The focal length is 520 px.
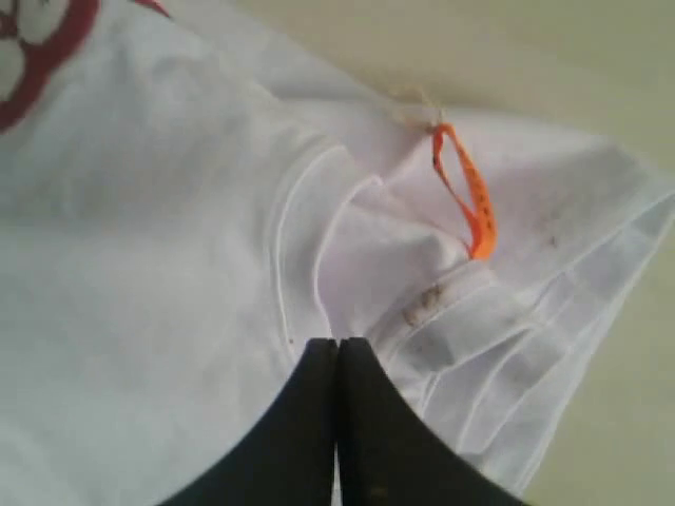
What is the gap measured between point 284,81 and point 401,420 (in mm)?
171

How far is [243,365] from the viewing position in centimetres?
21.9

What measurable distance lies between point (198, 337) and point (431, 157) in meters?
0.122

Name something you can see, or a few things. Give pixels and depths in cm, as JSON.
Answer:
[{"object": "collar", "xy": [305, 212], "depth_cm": 21.0}, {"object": "orange tag", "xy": [463, 194], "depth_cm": 21.0}]

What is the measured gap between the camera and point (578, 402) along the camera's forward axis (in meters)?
0.212

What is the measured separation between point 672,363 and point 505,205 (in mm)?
89

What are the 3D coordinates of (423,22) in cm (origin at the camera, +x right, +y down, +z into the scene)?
(3.6, -8.8, 21.8)

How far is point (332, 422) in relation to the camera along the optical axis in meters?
0.091

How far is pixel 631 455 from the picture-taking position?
0.685 ft

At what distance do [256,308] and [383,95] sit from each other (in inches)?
4.06

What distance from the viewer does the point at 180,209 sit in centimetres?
21.7

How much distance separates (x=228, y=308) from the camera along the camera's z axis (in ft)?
0.717

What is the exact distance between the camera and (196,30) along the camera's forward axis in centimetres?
22.5

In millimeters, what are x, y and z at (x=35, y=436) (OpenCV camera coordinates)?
(-129, 88, 226)

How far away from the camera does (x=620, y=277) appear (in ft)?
0.677
